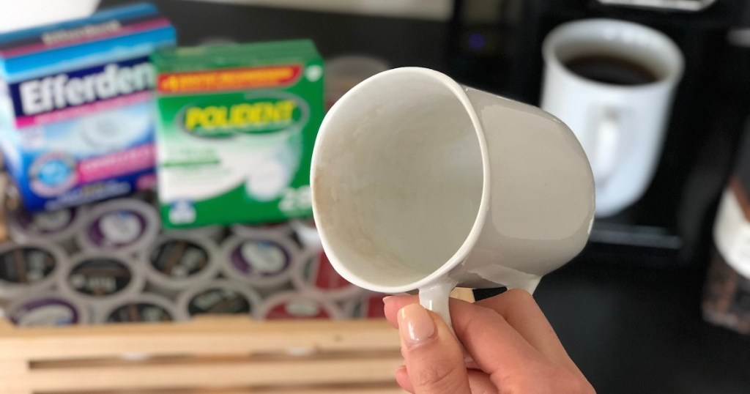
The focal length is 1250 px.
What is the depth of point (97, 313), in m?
0.689
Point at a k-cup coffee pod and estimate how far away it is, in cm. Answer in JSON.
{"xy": [220, 299], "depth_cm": 70.4}
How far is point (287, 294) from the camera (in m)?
0.706
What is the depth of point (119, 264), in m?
0.716
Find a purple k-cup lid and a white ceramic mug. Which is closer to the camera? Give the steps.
Purple k-cup lid: pixel (119, 226), depth: about 73.8 cm
White ceramic mug: pixel (445, 187), depth: about 56.3 cm
Compare the depths: 56.3 < 73.8
Closer to the camera: white ceramic mug
